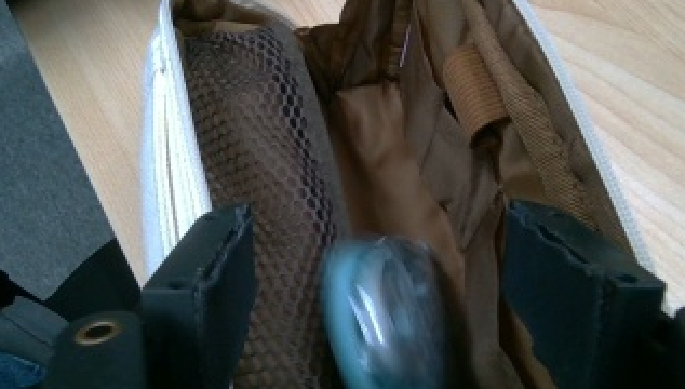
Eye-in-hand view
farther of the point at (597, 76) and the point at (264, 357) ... The point at (597, 76)
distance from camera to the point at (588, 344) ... 69 mm
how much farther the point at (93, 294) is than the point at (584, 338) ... 243 mm
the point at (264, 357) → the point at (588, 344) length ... 79 mm
